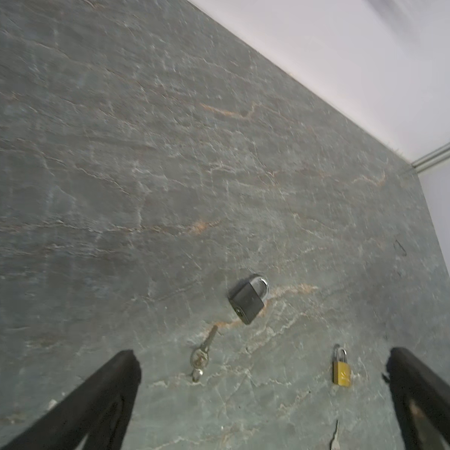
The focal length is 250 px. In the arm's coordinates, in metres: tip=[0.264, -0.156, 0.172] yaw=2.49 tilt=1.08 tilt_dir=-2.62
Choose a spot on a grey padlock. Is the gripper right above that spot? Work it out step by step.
Grey padlock: pixel (246, 300)
Where the gripper would land: (141, 367)
Gap right in the picture ≈ 0.094 m
Gap up in the picture ≈ 0.059 m
Picture right, in the arm's axes = (cos(yaw), sin(yaw)) = (cos(2.49), sin(2.49)) = (-0.795, 0.606)
Picture up, in the arm's axes = (-sin(yaw), cos(yaw)) = (-0.606, -0.795)
Move = gap right · picture right + gap up · picture up = 0.094 · (-0.795, 0.606) + 0.059 · (-0.606, -0.795) = (-0.110, 0.010) m
Target = tip + move = (0.264, -0.156) + (-0.110, 0.010) = (0.154, -0.146) m
Distance to move = √((-0.110)² + 0.010²) = 0.110 m
Lined up (within 0.02 m)? 0.110 ≥ 0.02, so no
